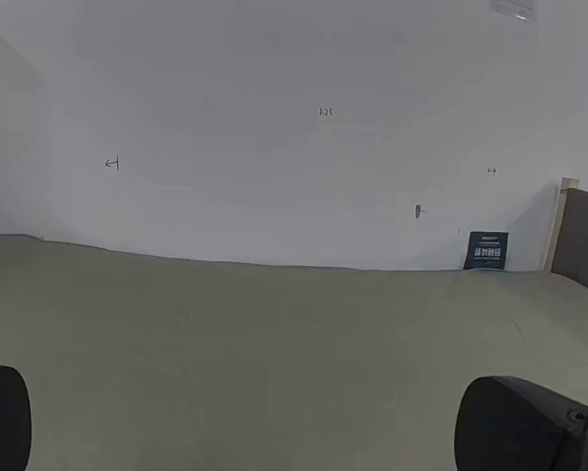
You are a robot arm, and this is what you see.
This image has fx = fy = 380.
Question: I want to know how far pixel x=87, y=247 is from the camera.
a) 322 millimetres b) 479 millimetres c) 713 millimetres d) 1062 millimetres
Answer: d)

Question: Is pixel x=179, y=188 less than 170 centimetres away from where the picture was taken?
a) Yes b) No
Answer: a)

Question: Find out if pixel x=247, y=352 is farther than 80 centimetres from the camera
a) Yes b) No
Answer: b)

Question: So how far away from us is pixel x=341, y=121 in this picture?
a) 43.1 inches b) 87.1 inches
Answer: a)

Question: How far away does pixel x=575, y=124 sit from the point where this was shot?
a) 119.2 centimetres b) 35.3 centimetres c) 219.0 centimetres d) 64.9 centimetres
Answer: a)

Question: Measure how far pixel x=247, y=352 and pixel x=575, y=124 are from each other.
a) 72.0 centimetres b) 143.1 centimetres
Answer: b)

